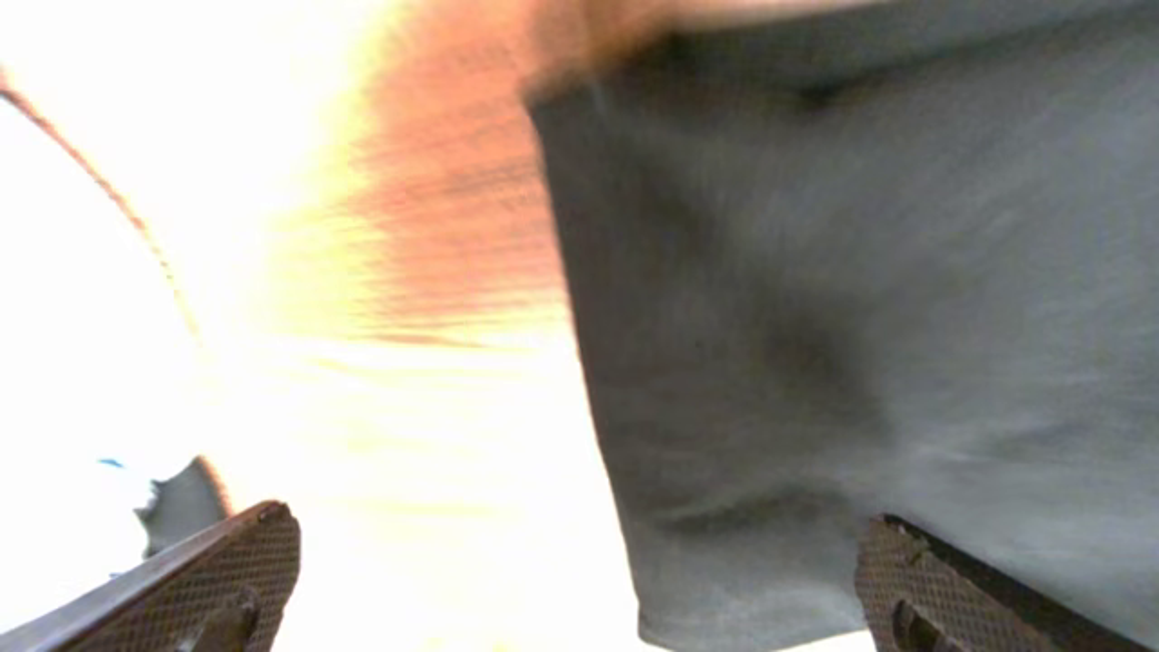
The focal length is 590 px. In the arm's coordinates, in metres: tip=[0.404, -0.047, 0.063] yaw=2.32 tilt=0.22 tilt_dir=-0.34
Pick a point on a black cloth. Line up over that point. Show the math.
Black cloth: at (855, 182)
Spot straight below the gripper: (632, 311)
Offset right in the image ≈ 0.047 m
Offset up in the image ≈ 0.038 m
Image right, in the arm's axes = (cos(yaw), sin(yaw)) = (cos(2.32), sin(2.32)) = (-0.681, 0.732)
Image up, in the arm's axes = (-sin(yaw), cos(yaw)) = (-0.732, -0.681)
Move = offset right × image right + offset up × image up = 0.047 × (-0.681, 0.732) + 0.038 × (-0.732, -0.681) = (-0.060, 0.009) m
Goal = tip + move = (0.404, -0.047) + (-0.060, 0.009) = (0.344, -0.038) m
Length of the move = √((-0.060)² + 0.009²) = 0.061 m
Lined up to begin with (within 0.02 m)? 0.061 ≥ 0.02, so no
